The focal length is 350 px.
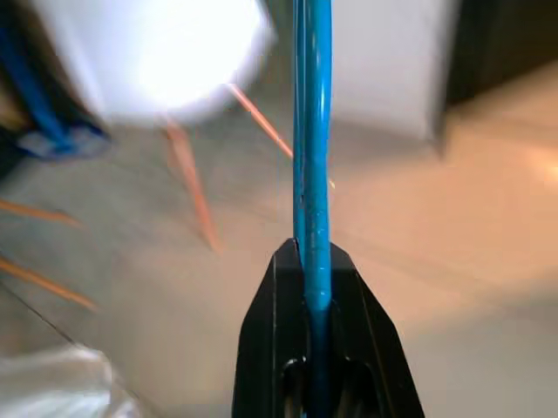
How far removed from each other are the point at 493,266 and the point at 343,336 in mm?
895

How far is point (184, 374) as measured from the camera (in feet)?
2.75

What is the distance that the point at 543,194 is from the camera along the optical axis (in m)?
0.85

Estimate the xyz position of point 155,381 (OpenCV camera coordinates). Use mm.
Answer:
(-297, 425, 844)

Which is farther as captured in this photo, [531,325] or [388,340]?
[531,325]

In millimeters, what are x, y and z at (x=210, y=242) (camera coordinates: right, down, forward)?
(-204, 112, 1048)

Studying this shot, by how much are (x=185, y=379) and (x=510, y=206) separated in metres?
0.89

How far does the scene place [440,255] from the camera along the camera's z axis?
84.0 centimetres

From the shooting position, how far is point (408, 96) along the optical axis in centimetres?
90.1

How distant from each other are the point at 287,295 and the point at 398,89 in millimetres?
929

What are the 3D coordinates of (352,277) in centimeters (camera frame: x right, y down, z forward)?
(1.6, 1.6, 7.6)

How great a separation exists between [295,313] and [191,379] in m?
0.88

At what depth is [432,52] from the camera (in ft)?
2.65

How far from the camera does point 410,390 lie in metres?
0.06

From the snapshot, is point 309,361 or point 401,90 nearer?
point 309,361

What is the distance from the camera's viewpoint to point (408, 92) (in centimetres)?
89.4

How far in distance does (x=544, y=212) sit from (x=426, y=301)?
358mm

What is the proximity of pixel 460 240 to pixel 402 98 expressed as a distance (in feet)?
1.26

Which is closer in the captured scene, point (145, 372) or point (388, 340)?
point (388, 340)

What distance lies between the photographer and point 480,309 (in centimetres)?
78.4

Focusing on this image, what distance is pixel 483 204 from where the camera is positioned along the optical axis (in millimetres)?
875
